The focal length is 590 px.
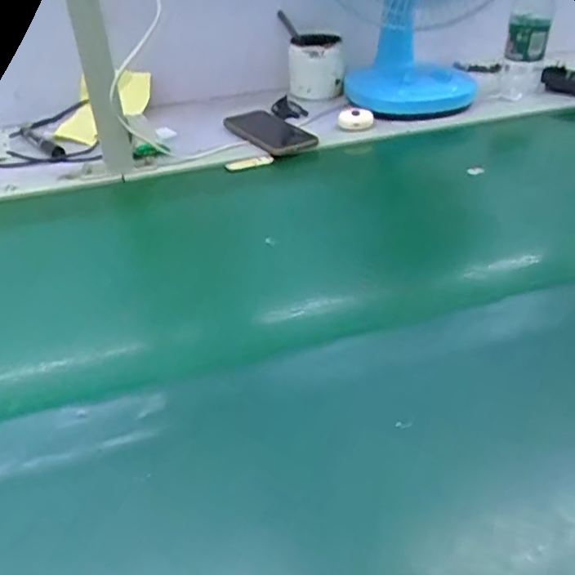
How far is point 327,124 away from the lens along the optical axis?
2.801 ft

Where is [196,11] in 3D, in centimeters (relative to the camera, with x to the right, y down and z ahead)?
(-18.2, -55.4, 117.7)

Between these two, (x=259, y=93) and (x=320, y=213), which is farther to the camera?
(x=259, y=93)

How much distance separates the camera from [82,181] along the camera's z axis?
2.489 feet

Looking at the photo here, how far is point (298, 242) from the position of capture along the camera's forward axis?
2.720 feet

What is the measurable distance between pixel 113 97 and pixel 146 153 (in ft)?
0.300

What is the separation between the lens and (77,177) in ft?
2.546

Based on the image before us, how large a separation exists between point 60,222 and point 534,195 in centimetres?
72.9

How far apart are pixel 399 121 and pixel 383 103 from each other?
0.038 m

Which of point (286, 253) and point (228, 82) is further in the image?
point (228, 82)

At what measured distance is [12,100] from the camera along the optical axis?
0.959 metres

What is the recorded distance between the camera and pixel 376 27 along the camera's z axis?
2.840ft

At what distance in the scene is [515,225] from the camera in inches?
39.93

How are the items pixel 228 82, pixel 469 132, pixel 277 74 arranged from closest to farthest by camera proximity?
pixel 469 132
pixel 277 74
pixel 228 82

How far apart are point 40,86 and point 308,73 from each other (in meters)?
0.437

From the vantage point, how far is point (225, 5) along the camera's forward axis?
1.104 m

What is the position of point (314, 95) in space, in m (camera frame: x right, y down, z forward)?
(0.044, -0.318, 0.972)

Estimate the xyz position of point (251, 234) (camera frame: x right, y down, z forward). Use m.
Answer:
(-0.051, -0.076, 0.839)

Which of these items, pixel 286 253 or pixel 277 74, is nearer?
pixel 286 253

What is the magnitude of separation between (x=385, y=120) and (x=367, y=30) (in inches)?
5.44

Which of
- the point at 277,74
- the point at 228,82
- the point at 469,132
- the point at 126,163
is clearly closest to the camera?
the point at 126,163

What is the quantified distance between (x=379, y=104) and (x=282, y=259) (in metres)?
0.285

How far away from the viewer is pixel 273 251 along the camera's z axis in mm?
845
